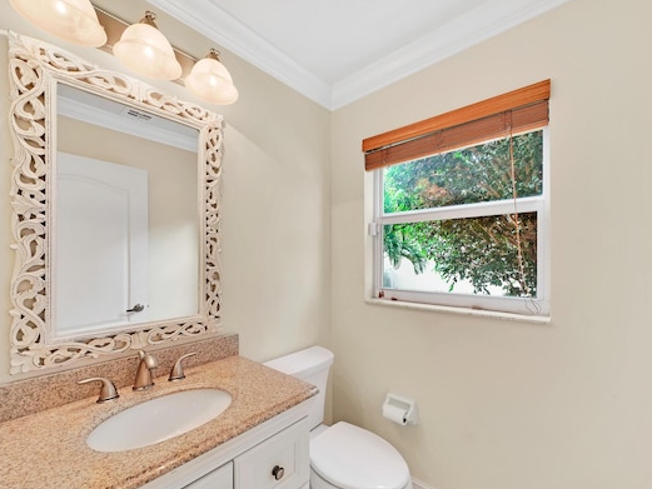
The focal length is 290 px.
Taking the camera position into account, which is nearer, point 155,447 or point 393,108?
point 155,447

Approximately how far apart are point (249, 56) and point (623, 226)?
5.62 ft

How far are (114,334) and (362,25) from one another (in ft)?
5.33

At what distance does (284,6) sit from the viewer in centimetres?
129

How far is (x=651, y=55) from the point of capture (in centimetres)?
91

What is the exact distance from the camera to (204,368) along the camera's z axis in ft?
4.05

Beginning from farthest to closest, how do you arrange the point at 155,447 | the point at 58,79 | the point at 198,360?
the point at 198,360 → the point at 58,79 → the point at 155,447

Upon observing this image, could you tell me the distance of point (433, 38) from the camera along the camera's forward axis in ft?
4.55

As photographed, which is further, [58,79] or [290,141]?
[290,141]

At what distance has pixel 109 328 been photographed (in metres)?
1.06

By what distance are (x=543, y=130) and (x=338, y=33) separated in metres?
1.03

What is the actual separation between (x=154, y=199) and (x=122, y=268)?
0.28m

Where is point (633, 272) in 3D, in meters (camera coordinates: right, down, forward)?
(1.05, 0.09, 0.92)

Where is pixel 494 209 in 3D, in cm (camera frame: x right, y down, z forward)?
(77, -16, 129)

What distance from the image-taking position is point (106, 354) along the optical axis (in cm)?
106

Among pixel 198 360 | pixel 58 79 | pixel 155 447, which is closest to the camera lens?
pixel 155 447

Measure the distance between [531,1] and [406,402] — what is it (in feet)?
6.07

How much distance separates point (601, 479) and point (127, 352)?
1.77m

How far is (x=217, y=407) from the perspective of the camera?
105cm

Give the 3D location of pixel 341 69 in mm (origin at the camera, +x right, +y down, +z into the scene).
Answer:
(94, -988, 1686)

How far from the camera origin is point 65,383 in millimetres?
970

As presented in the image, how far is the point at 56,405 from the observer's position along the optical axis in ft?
3.12

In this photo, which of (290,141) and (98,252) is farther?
(290,141)
